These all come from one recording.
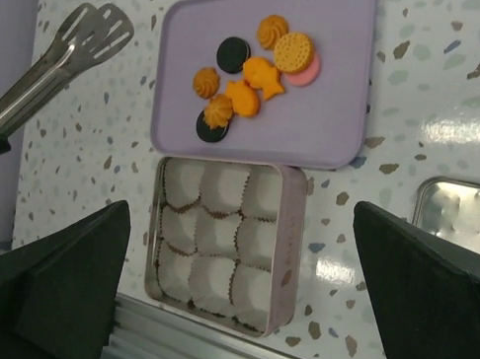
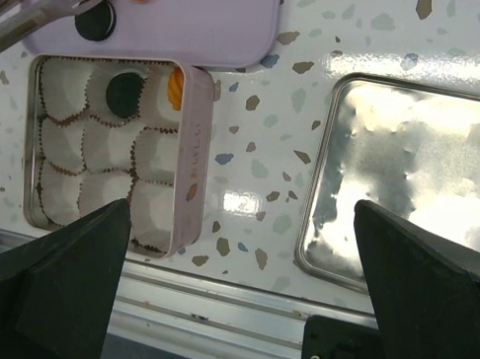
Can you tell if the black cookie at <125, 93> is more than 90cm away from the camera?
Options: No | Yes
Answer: No
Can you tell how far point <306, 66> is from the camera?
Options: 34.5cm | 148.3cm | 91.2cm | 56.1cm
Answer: 34.5cm
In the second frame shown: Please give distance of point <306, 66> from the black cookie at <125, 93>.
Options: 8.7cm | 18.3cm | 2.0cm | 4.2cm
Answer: 18.3cm
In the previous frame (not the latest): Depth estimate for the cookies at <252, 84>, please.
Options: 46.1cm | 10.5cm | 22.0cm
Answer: 46.1cm
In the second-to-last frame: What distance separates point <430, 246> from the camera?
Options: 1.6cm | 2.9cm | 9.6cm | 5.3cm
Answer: 9.6cm
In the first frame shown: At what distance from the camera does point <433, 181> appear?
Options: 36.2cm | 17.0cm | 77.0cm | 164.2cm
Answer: 36.2cm
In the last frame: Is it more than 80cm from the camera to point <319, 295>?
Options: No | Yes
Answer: No
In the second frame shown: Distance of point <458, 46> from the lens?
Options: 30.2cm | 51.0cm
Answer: 30.2cm
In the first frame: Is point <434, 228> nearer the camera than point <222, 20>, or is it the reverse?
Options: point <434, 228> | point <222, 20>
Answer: point <434, 228>
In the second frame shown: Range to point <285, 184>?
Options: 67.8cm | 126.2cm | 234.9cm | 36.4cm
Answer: 36.4cm
